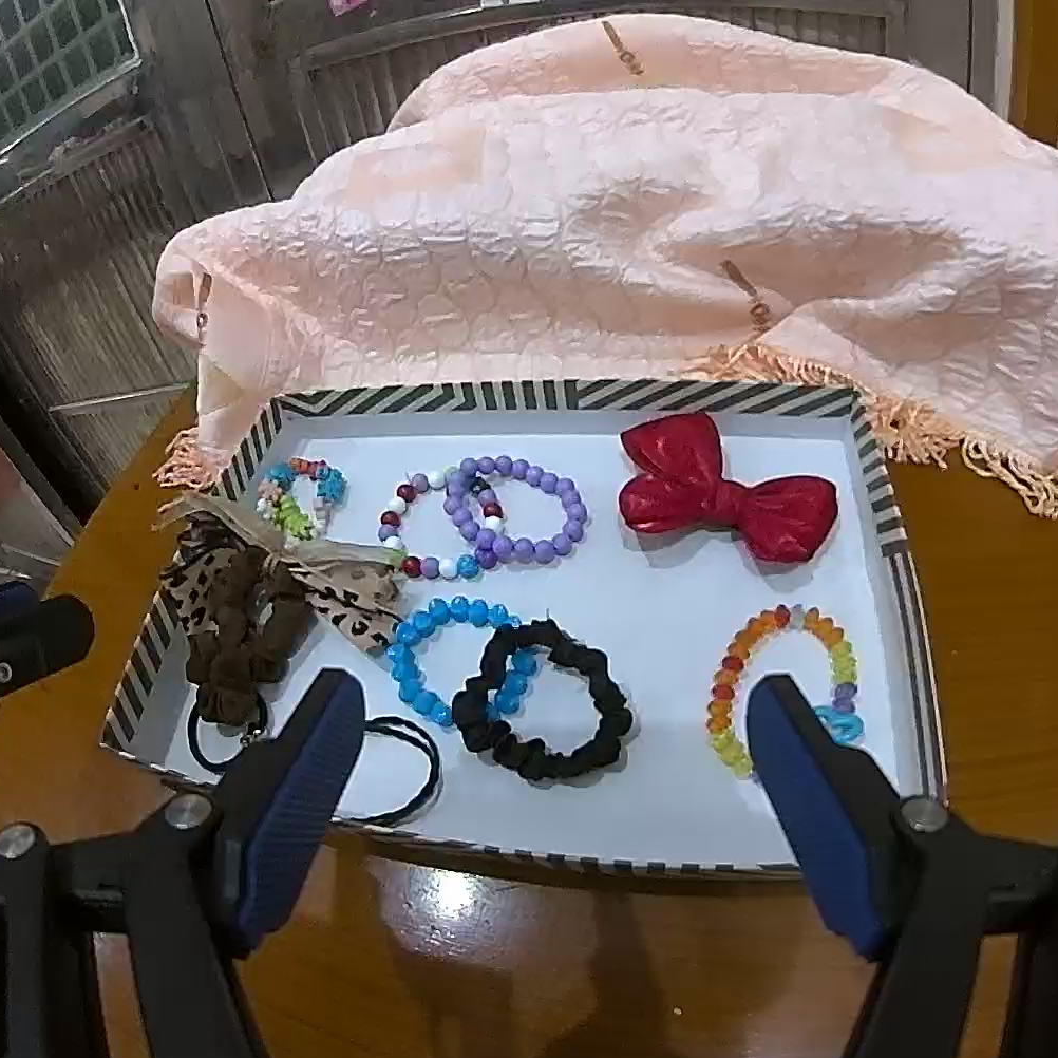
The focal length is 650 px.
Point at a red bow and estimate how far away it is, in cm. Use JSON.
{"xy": [787, 515], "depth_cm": 27.4}
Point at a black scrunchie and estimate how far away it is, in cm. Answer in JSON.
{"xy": [528, 758], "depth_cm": 22.6}
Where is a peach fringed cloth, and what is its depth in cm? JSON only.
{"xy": [757, 205], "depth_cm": 32.6}
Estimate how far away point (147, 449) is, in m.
0.428
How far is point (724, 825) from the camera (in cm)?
20.6
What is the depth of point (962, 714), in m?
0.215
